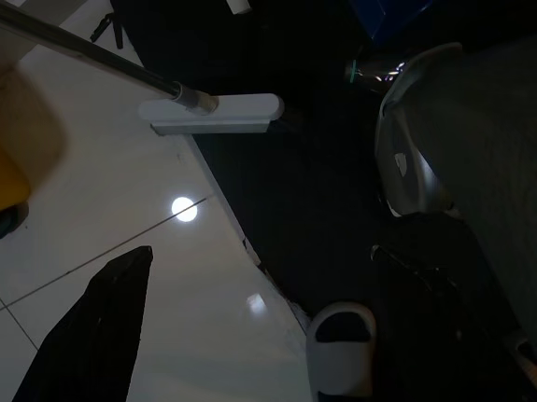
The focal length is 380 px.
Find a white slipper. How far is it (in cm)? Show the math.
Position in the image: (338, 364)
Endpoints: (307, 361), (372, 361)
Apparent span = 372 - 307 = 65 px
Actual span ≈ 9.9 cm
Distance = focal length * actual span / apparent span = 380 * 9.9 / 65 = 57.9 cm
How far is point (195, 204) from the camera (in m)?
0.64
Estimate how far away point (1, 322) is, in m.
0.79
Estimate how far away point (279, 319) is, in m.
0.64
